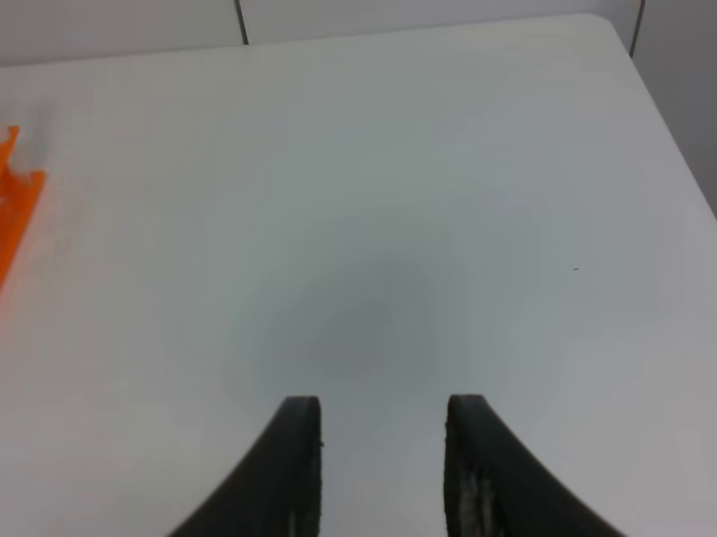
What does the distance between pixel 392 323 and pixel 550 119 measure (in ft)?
0.852

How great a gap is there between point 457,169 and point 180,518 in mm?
335

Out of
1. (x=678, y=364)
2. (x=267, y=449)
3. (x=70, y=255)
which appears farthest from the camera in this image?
(x=70, y=255)

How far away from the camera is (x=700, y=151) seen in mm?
870

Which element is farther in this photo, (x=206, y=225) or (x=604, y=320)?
(x=206, y=225)

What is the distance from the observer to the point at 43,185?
0.571 meters

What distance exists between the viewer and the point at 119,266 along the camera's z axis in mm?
507

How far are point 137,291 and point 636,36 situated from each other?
581 millimetres

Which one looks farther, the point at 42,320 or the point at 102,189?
the point at 102,189

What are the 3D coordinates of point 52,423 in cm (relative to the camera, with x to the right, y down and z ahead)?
(-18.9, 9.4, 42.3)

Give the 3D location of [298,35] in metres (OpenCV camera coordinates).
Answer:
(-0.064, -0.239, 0.699)

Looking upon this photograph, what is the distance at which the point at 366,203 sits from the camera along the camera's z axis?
21.21 inches

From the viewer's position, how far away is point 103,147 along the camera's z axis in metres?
0.601

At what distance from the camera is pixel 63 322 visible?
1.556 feet

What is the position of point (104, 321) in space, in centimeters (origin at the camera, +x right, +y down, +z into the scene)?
(-17.6, 3.6, 47.3)

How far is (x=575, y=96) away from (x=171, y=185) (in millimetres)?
362

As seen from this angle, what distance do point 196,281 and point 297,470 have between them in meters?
0.417

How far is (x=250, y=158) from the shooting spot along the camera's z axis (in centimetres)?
58.2

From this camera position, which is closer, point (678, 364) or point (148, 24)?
point (678, 364)

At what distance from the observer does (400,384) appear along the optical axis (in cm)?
42.7

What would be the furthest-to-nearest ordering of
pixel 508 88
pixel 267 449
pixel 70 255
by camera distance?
pixel 508 88, pixel 70 255, pixel 267 449

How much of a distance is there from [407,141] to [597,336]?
0.238 m

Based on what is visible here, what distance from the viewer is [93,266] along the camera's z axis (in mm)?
508
